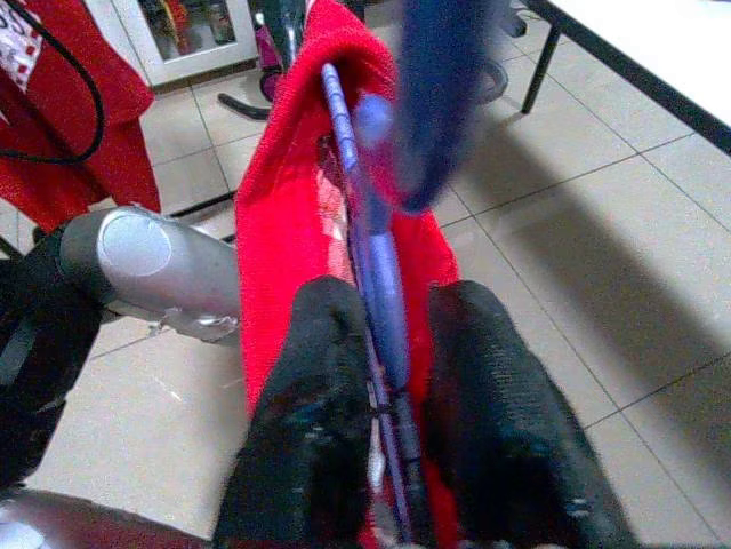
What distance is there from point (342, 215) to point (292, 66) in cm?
4.6

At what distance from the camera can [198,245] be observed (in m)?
0.399

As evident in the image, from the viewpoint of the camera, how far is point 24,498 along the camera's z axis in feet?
0.943

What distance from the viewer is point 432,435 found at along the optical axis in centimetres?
7.7

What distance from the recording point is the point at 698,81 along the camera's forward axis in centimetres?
33.3

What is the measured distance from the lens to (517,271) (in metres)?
1.079

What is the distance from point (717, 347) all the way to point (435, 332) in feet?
3.739

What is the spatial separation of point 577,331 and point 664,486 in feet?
1.040

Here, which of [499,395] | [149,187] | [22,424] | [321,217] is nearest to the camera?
[499,395]

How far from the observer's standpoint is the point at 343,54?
13.4 cm

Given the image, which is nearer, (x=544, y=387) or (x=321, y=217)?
(x=544, y=387)

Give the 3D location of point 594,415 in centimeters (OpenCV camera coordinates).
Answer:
(45.5, 29.4, 89.8)

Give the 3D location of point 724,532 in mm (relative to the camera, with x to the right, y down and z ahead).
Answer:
(628, 462, 797)

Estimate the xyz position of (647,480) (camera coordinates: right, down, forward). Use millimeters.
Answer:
(524, 396, 840)

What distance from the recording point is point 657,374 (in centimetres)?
92.7

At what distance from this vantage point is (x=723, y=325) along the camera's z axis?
0.967 metres

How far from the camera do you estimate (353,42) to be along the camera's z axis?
13.1 centimetres

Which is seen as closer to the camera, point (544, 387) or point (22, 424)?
point (544, 387)

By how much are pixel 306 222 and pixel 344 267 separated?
0.070 ft

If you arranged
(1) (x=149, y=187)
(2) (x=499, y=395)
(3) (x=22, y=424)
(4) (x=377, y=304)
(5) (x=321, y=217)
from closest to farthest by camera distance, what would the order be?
1. (2) (x=499, y=395)
2. (4) (x=377, y=304)
3. (5) (x=321, y=217)
4. (3) (x=22, y=424)
5. (1) (x=149, y=187)

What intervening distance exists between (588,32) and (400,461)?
407mm

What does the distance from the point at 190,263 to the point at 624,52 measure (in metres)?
0.383
